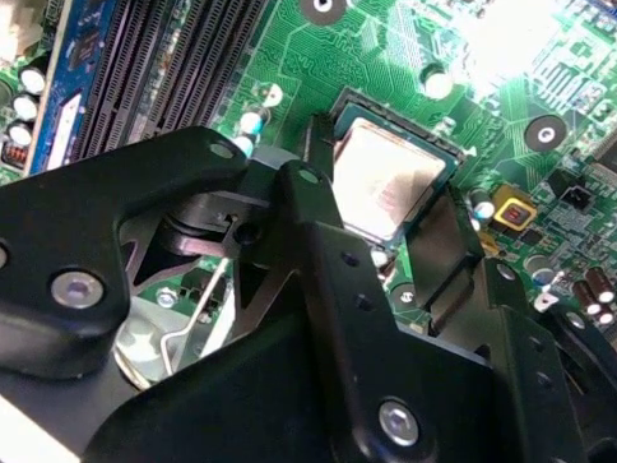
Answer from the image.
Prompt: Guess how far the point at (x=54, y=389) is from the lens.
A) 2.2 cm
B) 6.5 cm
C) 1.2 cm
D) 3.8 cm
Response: B

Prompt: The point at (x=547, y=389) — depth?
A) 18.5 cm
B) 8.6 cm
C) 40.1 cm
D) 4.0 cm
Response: B

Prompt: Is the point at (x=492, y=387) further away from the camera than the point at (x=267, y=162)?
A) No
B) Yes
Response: A

